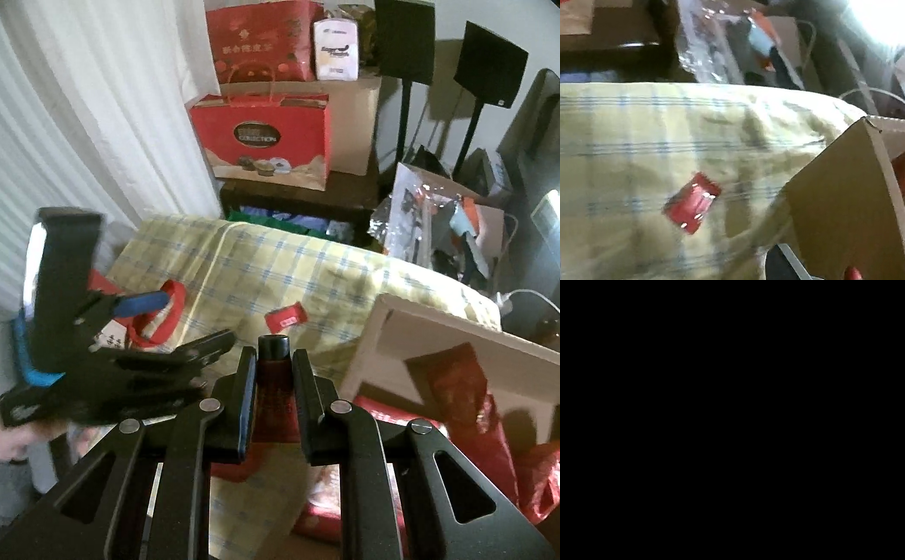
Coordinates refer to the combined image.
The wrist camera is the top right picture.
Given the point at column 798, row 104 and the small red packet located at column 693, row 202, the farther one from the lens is the point at column 798, row 104.
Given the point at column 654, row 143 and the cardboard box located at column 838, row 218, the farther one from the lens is the point at column 654, row 143.
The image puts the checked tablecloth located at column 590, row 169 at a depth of 0.200 m.
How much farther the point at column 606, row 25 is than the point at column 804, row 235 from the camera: 0.292 m.
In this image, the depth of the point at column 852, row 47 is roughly 0.606 m.
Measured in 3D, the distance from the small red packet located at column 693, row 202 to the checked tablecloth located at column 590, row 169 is 0.078 m.
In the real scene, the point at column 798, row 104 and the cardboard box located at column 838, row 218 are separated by 0.161 m, point to point.
